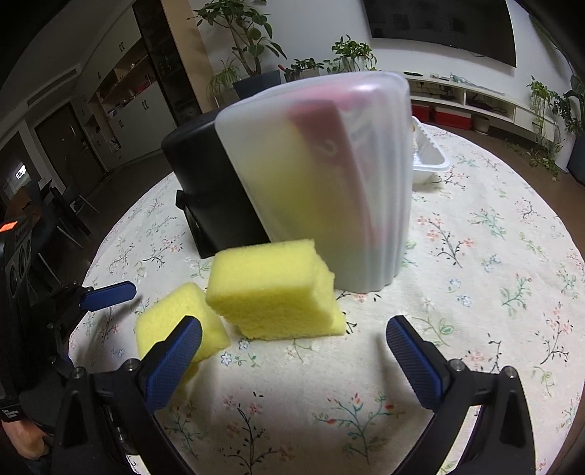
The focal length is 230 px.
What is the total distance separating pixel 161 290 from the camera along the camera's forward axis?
18.8 cm

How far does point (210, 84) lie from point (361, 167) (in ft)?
8.138

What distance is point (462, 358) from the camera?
3.77 inches

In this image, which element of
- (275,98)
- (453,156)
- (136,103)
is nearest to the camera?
(275,98)

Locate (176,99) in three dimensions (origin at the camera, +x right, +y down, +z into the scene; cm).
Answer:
(-130.7, -172.6, 181.6)

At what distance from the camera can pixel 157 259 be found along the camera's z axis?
0.218 metres

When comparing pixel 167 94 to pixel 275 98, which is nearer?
pixel 275 98

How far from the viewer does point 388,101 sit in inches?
2.63

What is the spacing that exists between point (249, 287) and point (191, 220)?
0.118 m

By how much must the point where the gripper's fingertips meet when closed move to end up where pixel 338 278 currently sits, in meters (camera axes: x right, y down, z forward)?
(0.028, -0.021, 0.012)

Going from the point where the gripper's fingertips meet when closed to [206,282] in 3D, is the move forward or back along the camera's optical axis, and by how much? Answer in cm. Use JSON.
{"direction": "forward", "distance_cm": 5.3}

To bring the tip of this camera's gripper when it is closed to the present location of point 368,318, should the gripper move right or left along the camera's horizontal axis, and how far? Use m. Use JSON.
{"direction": "right", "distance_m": 0.046}

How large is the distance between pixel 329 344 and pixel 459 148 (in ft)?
1.088

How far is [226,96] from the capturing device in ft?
5.956

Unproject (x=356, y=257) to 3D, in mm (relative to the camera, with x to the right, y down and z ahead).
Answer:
(35, 2, 121)

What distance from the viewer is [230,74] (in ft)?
4.953

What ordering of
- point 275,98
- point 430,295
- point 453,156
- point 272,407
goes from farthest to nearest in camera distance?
1. point 453,156
2. point 430,295
3. point 272,407
4. point 275,98

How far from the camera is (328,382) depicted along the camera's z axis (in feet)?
0.368

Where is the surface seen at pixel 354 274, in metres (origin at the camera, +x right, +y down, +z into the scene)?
(0.037, 0.013, 0.133)

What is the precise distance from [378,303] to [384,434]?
0.084 metres

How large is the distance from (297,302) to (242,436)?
3.66 inches

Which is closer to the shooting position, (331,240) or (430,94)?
(331,240)

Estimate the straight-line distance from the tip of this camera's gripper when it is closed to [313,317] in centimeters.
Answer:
2.5

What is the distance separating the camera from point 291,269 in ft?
0.292

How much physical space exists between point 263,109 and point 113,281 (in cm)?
27.2

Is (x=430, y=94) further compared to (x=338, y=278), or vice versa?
(x=430, y=94)

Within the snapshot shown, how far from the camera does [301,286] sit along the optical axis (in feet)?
0.284
